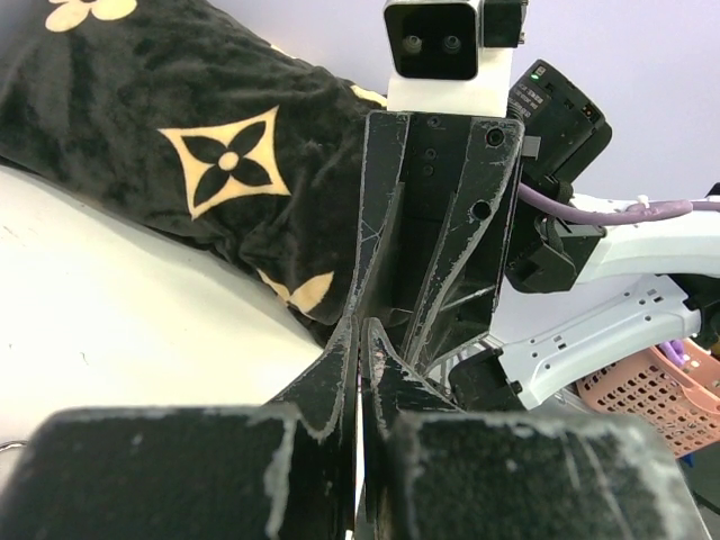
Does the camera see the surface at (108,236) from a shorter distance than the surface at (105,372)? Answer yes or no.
No.
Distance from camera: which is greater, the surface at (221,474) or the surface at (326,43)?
I think the surface at (326,43).
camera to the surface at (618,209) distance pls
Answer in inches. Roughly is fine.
Depth: 14 inches.
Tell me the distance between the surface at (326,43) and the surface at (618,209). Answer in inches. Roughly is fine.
It comes to 19 inches.
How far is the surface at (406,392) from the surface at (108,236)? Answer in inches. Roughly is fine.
It's about 22 inches.
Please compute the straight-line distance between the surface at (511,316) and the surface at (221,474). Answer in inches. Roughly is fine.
I get 33 inches.
